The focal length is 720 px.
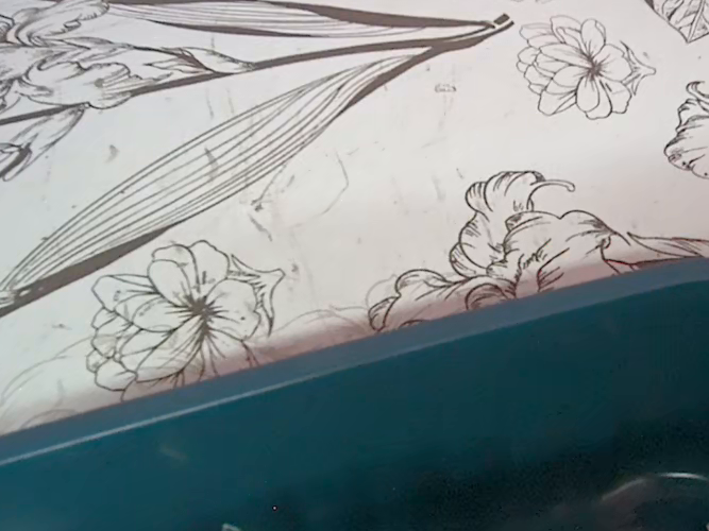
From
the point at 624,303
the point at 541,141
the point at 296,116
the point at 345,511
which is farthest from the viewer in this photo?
the point at 296,116

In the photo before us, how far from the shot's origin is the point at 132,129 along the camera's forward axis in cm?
30.2

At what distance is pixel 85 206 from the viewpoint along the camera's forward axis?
277 mm

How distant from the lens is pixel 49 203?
280 mm

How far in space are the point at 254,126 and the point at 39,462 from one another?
0.178 metres

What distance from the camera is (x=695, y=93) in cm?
28.0

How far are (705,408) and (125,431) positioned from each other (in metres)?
0.124

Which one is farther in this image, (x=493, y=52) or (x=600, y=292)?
(x=493, y=52)

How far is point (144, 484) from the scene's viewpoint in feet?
0.482

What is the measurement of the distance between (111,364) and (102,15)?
0.592ft

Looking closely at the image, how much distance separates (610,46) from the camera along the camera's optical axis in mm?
307

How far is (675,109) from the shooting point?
0.275 meters

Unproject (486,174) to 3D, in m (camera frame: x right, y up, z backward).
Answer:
(0.051, 0.032, -0.264)

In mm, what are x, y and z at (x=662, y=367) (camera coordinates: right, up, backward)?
(70, -22, -152)

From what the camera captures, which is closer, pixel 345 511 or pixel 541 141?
pixel 345 511

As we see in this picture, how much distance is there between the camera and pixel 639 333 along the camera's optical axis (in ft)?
0.474

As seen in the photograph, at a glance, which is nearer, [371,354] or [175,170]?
[371,354]

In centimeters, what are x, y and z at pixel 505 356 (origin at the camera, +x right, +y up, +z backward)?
(3.2, -1.7, -14.4)

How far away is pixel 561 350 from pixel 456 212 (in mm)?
115

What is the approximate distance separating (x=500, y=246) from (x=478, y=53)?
0.107 metres

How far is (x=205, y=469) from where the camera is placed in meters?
0.148

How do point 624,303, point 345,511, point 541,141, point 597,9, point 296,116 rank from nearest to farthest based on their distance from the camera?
point 624,303 < point 345,511 < point 541,141 < point 296,116 < point 597,9

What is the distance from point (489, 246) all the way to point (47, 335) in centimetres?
13.7
